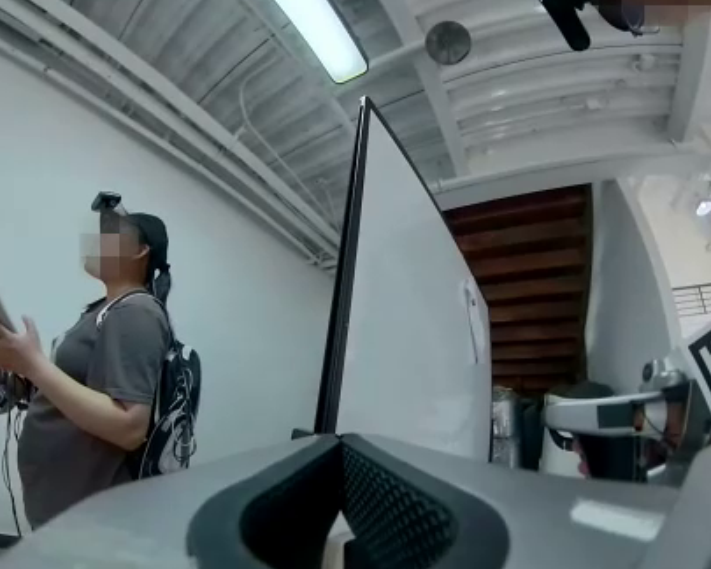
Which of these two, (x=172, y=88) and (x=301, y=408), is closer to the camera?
(x=172, y=88)

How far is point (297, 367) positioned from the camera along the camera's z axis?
7.021ft

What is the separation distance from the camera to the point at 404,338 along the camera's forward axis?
0.406 metres

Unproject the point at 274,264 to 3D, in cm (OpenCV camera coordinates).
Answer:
(-67.2, -17.3, 214.0)

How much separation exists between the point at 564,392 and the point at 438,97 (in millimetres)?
2116

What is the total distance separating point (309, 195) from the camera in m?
2.127

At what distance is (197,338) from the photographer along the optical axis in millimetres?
1490

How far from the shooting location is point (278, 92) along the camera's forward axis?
1.464 meters

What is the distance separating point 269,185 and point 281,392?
1.580 meters

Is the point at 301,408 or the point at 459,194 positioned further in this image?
the point at 301,408

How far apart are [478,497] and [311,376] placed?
2.364 meters

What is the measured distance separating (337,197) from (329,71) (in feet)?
3.947

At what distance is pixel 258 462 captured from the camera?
0.077 m

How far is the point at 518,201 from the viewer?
5.842ft

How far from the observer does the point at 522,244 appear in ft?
6.283

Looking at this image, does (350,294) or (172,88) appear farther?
(172,88)

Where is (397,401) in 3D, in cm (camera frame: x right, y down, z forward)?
(6.2, 16.7, 35.9)

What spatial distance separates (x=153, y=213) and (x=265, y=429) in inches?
67.82

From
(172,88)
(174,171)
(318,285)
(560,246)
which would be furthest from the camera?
(318,285)

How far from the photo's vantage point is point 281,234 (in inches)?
89.30

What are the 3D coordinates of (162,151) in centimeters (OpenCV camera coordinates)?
(-133.4, -96.1, 148.3)

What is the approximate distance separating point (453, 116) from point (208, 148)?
1.508 meters

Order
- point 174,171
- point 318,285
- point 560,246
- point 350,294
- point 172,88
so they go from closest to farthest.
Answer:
point 350,294 < point 172,88 < point 174,171 < point 560,246 < point 318,285
